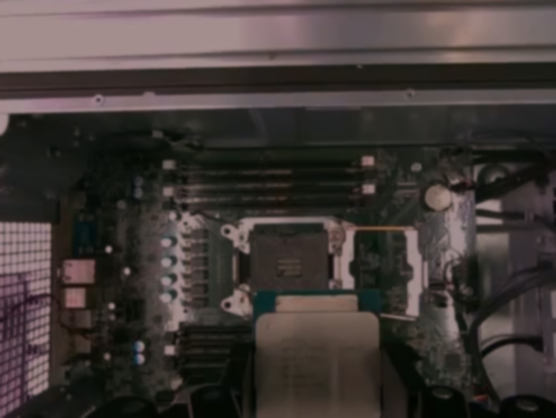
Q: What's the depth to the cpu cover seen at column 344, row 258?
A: 334 mm
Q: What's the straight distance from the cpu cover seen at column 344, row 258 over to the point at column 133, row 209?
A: 166 mm
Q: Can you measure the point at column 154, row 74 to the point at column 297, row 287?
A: 193 mm
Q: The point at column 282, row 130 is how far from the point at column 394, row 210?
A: 111 mm
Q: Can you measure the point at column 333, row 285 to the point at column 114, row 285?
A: 167 mm
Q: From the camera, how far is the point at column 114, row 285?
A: 345 mm
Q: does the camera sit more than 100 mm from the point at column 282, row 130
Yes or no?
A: yes
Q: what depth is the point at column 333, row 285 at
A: 332 mm
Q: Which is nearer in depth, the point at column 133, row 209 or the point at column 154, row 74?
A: the point at column 154, row 74
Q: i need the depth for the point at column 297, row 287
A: 332 mm
